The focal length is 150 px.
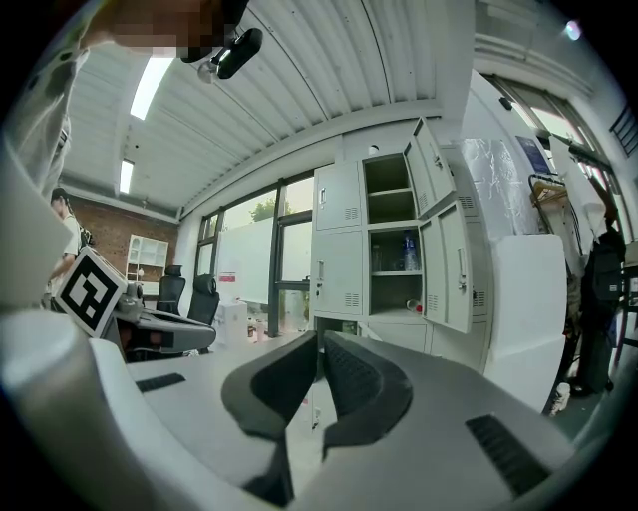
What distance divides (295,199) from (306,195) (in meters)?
0.18

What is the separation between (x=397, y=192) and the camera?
0.73 metres

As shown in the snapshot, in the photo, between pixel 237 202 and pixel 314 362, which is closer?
pixel 314 362

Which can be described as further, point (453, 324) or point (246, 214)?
point (246, 214)

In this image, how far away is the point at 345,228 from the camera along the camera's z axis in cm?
78.4

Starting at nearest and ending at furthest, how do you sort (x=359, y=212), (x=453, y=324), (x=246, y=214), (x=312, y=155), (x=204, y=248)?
(x=453, y=324) < (x=359, y=212) < (x=312, y=155) < (x=246, y=214) < (x=204, y=248)

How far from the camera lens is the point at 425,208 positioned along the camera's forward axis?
0.57 metres

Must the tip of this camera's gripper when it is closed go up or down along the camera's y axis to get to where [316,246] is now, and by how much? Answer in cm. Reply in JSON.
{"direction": "up", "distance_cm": 11.2}

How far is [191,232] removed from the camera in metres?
2.97

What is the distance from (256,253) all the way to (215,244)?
1.29 metres

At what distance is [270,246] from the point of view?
2.06 metres

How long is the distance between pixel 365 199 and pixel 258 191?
221.9cm

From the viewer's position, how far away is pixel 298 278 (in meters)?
1.75

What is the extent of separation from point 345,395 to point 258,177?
2.54 metres

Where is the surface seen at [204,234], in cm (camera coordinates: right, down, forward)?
(-283.1, -55.0, 313.8)

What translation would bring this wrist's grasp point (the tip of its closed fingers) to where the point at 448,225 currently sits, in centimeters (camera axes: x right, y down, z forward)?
(46.3, -16.6, 33.4)

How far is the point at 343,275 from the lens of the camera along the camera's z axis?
0.75 m

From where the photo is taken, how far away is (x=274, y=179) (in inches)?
83.16

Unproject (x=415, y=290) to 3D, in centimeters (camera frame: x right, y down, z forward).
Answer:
(61.0, 22.3, 87.2)

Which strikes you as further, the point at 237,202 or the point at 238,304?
the point at 237,202

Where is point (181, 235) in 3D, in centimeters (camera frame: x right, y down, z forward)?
(-367.4, -56.9, 314.1)

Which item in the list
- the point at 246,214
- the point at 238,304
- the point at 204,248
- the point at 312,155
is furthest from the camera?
the point at 204,248

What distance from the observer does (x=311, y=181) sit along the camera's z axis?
6.297 feet

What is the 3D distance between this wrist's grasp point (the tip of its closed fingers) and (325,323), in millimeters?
823

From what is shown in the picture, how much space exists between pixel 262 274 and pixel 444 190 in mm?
2125

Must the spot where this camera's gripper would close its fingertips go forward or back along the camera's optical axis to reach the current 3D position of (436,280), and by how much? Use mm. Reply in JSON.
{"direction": "forward", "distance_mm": 399}
